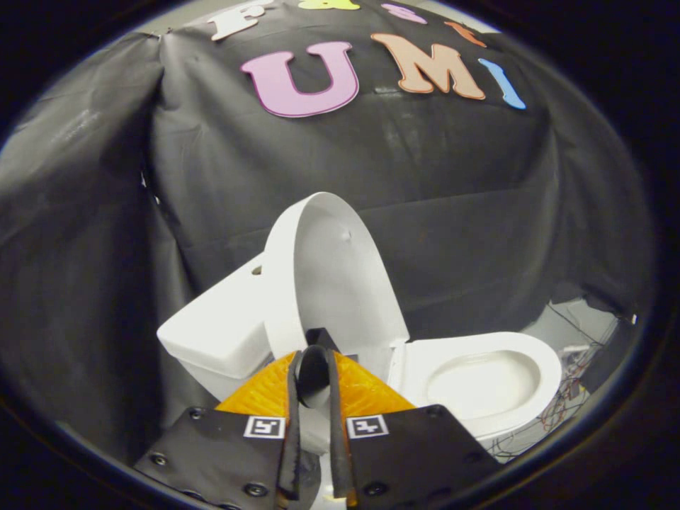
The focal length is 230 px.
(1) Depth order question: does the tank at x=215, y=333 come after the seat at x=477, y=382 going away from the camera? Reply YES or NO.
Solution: NO
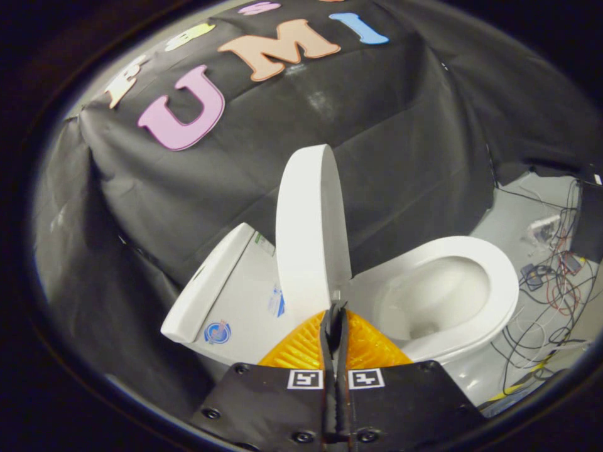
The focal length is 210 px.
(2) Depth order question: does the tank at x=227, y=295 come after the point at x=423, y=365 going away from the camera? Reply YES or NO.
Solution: YES
